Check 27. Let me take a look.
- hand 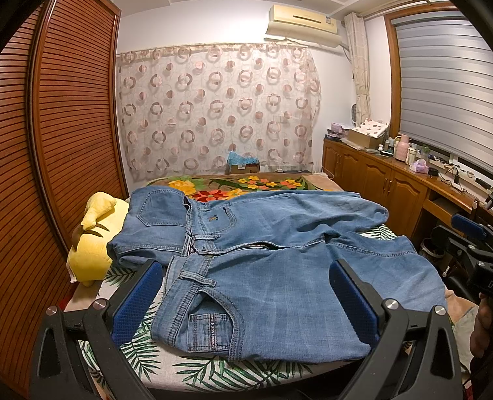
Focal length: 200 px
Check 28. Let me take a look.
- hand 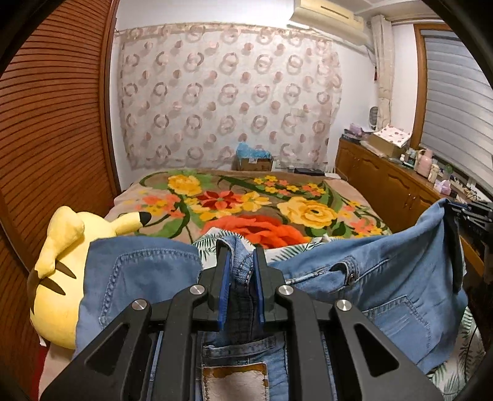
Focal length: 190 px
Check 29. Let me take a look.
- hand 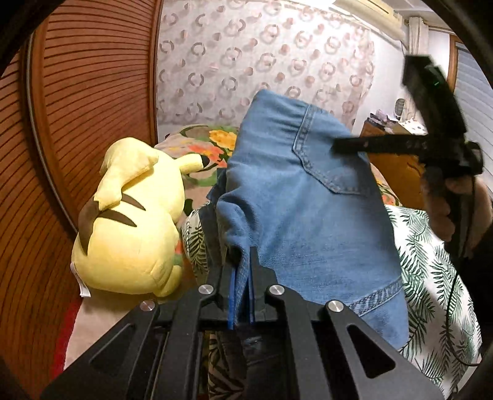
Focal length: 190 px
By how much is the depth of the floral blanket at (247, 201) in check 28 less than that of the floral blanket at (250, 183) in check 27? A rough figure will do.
491 mm

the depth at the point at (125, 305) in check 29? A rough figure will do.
301 mm

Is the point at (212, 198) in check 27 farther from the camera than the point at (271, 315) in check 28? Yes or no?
yes

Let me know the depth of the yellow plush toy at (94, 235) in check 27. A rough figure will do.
466 mm

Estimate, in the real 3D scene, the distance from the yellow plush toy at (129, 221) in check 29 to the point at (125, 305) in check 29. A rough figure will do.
192 mm

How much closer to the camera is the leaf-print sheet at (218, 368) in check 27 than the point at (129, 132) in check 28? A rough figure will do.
1292 mm

